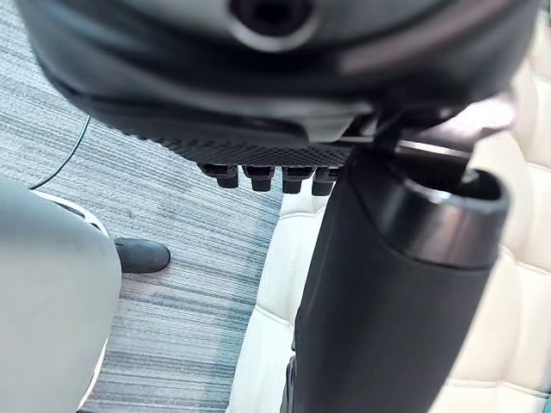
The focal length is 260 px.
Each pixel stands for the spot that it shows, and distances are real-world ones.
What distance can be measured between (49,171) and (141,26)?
62.2 centimetres

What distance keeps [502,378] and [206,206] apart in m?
0.615

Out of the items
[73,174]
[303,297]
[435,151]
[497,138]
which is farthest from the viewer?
[73,174]

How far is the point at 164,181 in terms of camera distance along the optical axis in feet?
1.842

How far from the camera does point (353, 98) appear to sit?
1.82 inches

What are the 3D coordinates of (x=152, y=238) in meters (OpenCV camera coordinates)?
(-0.287, 0.038, 0.550)

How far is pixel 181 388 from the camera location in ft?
1.842

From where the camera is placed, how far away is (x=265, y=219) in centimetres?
65.1

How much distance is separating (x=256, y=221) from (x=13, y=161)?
0.480 meters

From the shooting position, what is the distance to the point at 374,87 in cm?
4.4

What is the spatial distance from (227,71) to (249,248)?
23.74 inches

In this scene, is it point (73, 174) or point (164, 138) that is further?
point (73, 174)

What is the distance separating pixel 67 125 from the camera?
1.626ft

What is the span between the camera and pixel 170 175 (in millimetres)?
566

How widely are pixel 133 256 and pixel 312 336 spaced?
506 millimetres

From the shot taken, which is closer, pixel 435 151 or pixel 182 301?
pixel 435 151

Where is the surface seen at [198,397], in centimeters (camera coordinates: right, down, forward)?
(-19.8, 39.7, 57.5)

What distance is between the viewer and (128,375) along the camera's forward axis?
0.523 metres

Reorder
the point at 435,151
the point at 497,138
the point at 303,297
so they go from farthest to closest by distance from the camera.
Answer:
the point at 497,138 > the point at 303,297 > the point at 435,151

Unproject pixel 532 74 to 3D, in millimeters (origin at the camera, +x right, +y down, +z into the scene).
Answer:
(428, -256, 432)

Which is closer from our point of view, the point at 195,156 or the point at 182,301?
the point at 195,156

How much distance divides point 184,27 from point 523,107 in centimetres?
57.8

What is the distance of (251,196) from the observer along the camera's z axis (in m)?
0.638
